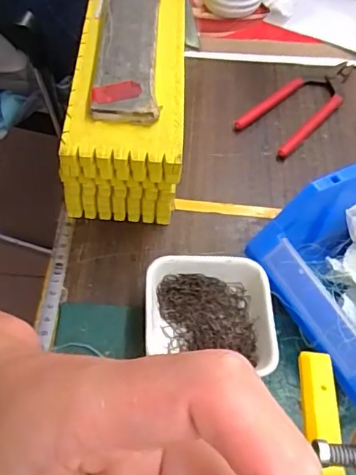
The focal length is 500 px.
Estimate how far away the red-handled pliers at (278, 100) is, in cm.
47.7
